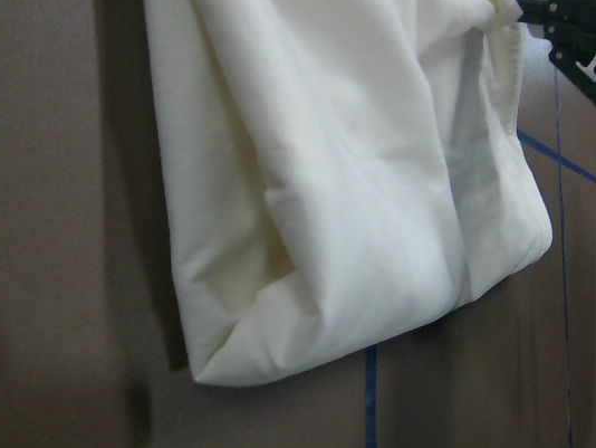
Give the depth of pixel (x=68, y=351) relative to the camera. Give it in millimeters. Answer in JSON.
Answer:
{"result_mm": 148}
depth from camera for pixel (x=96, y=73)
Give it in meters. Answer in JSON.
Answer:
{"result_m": 0.162}
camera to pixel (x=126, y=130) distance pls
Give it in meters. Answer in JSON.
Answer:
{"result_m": 0.168}
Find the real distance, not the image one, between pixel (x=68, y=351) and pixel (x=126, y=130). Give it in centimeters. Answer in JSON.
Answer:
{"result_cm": 7.0}
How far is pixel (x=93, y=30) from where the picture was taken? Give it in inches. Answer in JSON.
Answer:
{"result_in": 6.4}
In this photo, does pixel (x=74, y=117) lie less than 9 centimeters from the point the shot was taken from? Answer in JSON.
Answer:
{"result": false}
